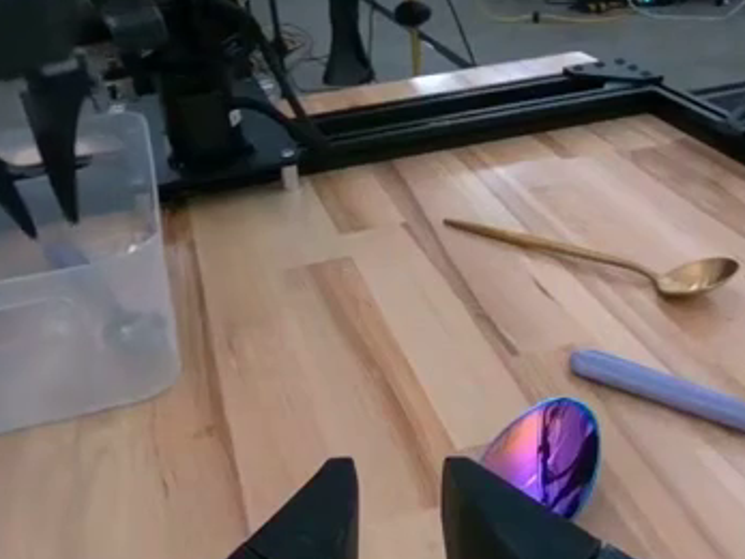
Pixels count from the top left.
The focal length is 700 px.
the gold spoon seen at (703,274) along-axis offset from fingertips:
27.7cm
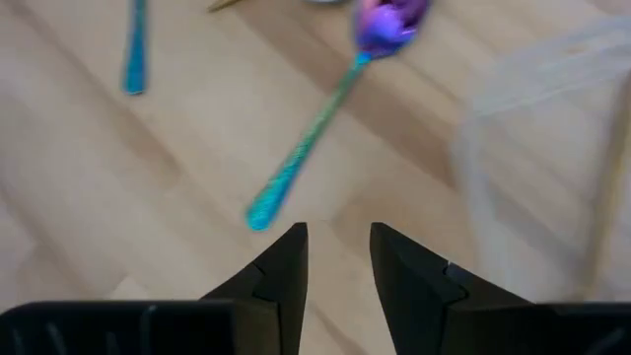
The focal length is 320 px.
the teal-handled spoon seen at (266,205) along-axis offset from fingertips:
11.2cm
